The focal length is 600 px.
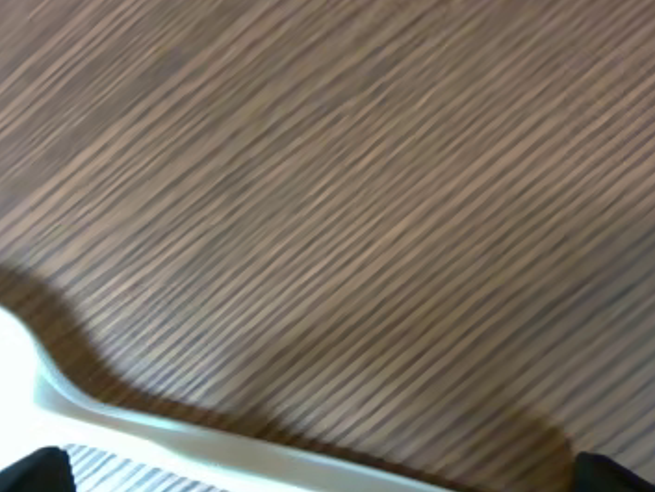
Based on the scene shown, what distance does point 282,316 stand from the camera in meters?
0.117

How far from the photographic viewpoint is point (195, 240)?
0.124 meters

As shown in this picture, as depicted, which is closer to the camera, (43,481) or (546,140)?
(43,481)

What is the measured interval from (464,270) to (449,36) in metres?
0.045

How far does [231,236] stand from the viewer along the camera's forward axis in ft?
0.401

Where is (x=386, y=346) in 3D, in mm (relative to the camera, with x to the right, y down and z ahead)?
(11, 19, 112)

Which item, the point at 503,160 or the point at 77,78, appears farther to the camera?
the point at 77,78

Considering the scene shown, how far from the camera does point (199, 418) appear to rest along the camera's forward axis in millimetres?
119

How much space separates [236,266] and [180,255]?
13 mm

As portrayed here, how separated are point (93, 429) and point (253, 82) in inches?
3.08

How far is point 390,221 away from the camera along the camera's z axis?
114 millimetres

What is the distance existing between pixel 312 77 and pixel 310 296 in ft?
0.145

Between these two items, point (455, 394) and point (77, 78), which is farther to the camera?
point (77, 78)

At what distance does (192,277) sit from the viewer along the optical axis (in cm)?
12.3

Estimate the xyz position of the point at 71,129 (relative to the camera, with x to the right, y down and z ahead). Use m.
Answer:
(-0.058, -0.026, 0.135)

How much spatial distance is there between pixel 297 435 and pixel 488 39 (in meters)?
0.083

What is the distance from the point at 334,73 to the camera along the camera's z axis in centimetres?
12.1

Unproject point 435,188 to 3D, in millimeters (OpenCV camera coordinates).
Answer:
(20, -11, 113)

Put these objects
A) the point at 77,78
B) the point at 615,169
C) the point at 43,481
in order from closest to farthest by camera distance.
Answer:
the point at 43,481, the point at 615,169, the point at 77,78

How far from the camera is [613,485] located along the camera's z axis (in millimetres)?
81

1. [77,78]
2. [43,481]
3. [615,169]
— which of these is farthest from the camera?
[77,78]

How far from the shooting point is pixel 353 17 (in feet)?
0.399
